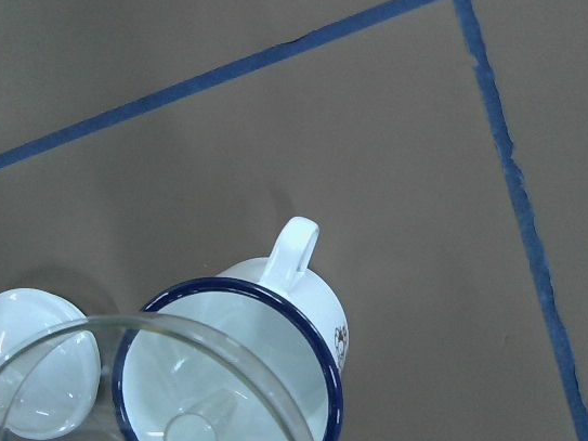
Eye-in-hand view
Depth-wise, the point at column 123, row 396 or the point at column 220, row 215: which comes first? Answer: the point at column 123, row 396
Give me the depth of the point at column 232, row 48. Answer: approximately 314mm
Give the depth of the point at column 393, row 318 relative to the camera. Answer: approximately 312mm
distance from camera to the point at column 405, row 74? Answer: approximately 296mm
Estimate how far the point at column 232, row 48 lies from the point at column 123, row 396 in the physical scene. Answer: approximately 211mm
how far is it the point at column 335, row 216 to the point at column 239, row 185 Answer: approximately 64mm
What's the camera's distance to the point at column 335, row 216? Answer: approximately 312mm
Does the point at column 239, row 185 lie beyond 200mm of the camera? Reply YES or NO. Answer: YES
